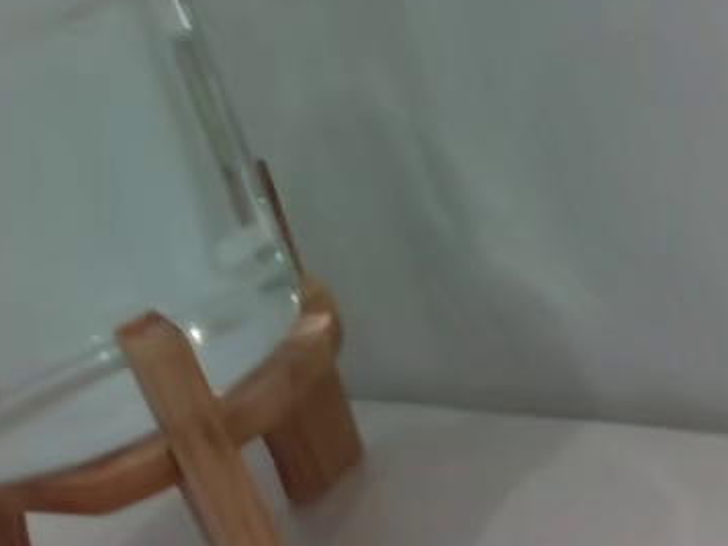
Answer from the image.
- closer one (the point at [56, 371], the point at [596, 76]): point at [56, 371]
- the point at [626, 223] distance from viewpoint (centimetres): 46
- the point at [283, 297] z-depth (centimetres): 42
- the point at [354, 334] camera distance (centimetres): 59
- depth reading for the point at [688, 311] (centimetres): 47
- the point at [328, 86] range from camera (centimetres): 52
